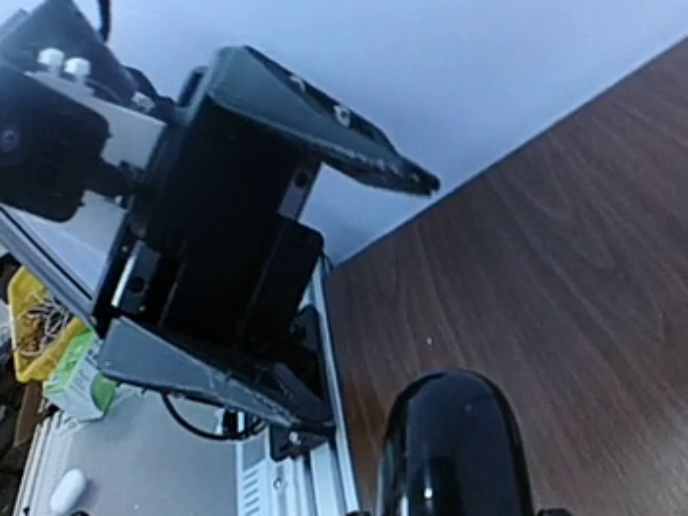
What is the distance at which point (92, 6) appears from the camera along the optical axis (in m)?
0.653

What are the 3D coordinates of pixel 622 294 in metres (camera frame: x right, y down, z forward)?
(0.221, 0.032, 0.497)

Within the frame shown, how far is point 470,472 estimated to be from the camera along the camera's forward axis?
8.6 centimetres

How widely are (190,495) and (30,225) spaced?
1.279 ft

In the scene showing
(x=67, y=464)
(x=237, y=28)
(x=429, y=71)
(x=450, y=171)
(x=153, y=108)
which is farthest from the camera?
(x=67, y=464)

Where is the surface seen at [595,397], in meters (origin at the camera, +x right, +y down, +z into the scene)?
(0.178, 0.104, 0.450)

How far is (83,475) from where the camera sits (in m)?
0.788

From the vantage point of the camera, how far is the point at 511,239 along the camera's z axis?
0.633 metres

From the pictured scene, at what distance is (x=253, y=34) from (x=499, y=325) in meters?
0.406

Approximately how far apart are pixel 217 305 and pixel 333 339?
47.2 cm

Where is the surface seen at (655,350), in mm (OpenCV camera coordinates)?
(223, 71, 441)

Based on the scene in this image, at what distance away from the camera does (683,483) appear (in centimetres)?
36.0

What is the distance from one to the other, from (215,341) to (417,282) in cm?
45.5

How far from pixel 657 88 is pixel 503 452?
67.0 cm

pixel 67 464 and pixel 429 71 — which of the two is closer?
pixel 429 71

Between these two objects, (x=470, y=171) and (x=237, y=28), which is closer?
(x=237, y=28)

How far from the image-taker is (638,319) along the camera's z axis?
46.9 cm

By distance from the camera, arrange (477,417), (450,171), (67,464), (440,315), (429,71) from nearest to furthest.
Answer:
(477,417) < (440,315) < (429,71) < (450,171) < (67,464)

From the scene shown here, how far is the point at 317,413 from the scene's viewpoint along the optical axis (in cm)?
18.0

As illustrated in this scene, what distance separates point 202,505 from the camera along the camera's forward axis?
63.2cm

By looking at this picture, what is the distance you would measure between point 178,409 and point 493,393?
73.7 centimetres

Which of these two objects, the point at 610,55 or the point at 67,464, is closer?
the point at 610,55

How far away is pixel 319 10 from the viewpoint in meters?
0.690
